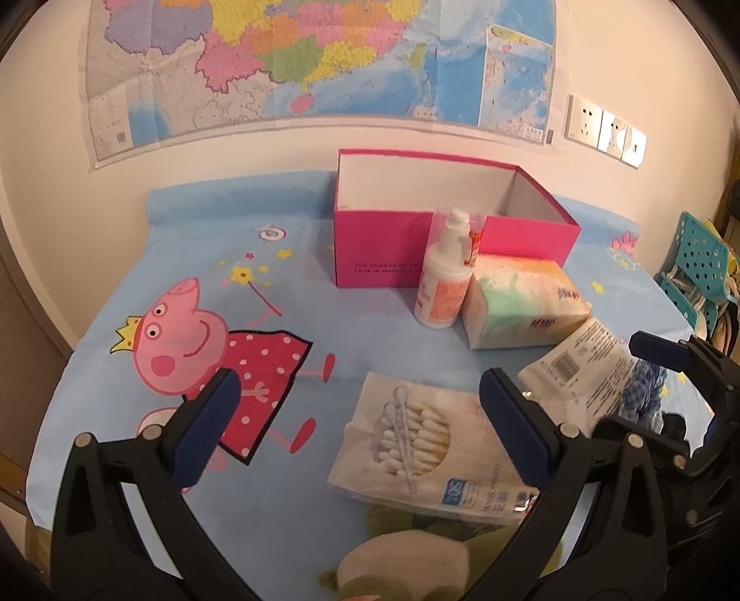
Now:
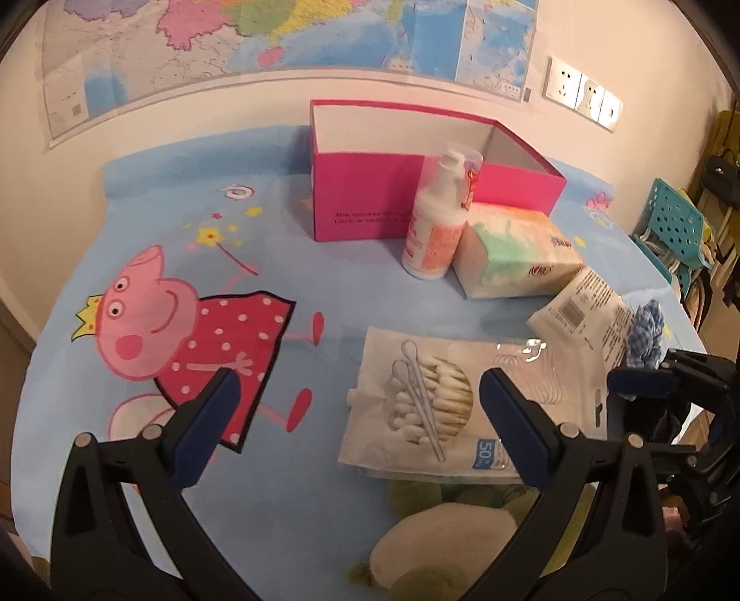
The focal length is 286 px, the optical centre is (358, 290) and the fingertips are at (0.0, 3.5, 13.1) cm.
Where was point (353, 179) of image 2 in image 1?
[370, 234]
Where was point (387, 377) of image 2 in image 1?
[378, 416]
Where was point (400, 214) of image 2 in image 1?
[415, 265]
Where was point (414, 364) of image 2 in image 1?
[402, 407]
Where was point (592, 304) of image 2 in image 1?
[591, 357]
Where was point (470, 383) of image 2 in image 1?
[449, 428]
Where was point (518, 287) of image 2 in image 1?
[521, 339]
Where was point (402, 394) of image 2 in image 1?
[388, 432]
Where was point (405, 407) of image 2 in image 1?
[390, 443]
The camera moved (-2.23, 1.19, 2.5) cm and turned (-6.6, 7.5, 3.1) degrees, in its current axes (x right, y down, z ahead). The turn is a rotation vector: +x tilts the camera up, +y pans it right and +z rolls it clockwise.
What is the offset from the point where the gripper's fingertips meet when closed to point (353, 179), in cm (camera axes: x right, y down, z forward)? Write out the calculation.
Same point in image 1: (370, 234)
Lens distortion: small
Corrected for the turn = (370, 234) rotated by (6.6, -7.5, -3.1) degrees = (328, 199)
Disparity in x = 328 − 353 = -25 px
Pixels from centre = 328 − 358 = -30 px
Depth = (focal length × move right − pixels from centre × move ahead) ÷ disparity = (286 × (-2.23) − (-30) × 2.5) ÷ (-25) = (-637.78 − (-75)) ÷ (-25) = -562.78 ÷ (-25) = 22.5 cm
Right of the camera ≈ -0.4 cm
Down from the camera ≈ -9.2 cm
From the fingertips = (right, down, depth) − fingertips = (-0.4, -9.2, 22.5) − (0.0, 3.5, 13.1) = (-0.4, -12.7, 9.4) cm
If I closed now, would that point be between the fingertips? no
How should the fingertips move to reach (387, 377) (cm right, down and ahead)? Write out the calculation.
Same point in image 1: (378, 416)
Lens distortion: small
Corrected for the turn = (378, 416) rotated by (6.6, -7.5, -3.1) degrees = (346, 378)
Disparity in x = 346 − 387 = -41 px
Pixels from centre = 346 − 358 = -12 px
Depth = (focal length × move right − pixels from centre × move ahead) ÷ disparity = (286 × (-2.23) − (-12) × 2.5) ÷ (-41) = (-637.78 − (-30)) ÷ (-41) = -607.78 ÷ (-41) = 14.8 cm
Right of the camera = (x − centre x) × depth ÷ focal length = (387 − 358) × 14.8 ÷ 286 = 1.5 cm
Down from the camera = (y − centre y) × depth ÷ focal length = (377 − 290) × 14.8 ÷ 286 = 4.5 cm
From the fingertips = (right, down, depth) − fingertips = (1.5, 4.5, 14.8) − (0.0, 3.5, 13.1) = (1.5, 1.0, 1.7) cm
If I closed now, would that point be between the fingertips? maybe
